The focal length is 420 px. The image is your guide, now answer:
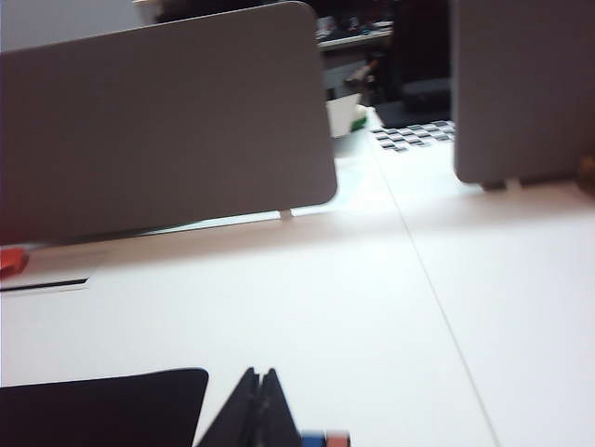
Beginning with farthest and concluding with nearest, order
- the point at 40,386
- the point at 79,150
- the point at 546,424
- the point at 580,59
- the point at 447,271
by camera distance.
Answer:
1. the point at 79,150
2. the point at 580,59
3. the point at 447,271
4. the point at 40,386
5. the point at 546,424

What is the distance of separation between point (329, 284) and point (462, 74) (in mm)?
374

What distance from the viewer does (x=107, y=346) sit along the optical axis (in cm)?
53.3

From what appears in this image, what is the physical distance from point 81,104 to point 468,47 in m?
0.589

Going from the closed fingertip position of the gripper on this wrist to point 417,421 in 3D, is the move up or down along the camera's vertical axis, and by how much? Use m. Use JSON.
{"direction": "down", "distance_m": 0.143}

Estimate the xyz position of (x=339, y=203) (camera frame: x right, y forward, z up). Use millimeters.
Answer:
(70, 798, 35)

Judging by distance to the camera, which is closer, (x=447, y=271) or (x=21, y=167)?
(x=447, y=271)

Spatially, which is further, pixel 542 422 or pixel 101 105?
pixel 101 105

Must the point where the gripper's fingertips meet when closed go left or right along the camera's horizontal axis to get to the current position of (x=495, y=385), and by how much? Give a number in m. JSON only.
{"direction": "right", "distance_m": 0.193}

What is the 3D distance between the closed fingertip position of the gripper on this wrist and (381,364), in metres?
0.380

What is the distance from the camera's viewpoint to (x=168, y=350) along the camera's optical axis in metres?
0.512

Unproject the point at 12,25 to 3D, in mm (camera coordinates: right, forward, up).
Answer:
(-1550, 2245, 1048)

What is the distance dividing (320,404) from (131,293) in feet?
1.161

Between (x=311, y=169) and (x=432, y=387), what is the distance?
40.6cm

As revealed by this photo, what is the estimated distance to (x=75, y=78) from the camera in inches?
25.13

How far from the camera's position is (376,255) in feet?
2.049

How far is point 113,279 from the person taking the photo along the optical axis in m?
0.673

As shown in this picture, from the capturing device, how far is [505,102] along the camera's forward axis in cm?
65.9

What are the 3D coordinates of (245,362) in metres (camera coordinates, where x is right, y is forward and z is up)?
(-0.064, 0.476, -0.158)

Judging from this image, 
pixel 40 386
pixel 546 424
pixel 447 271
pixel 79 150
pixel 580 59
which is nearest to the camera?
pixel 546 424

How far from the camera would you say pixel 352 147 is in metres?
1.071

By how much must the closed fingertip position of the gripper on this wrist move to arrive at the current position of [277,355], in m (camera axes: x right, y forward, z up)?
(-0.020, 0.383, -0.113)

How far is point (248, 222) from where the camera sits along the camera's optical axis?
30.97 inches

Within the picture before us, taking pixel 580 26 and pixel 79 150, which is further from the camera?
pixel 79 150

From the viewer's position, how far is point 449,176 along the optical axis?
0.832m

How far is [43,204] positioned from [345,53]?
3459mm

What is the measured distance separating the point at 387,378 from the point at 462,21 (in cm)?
49.5
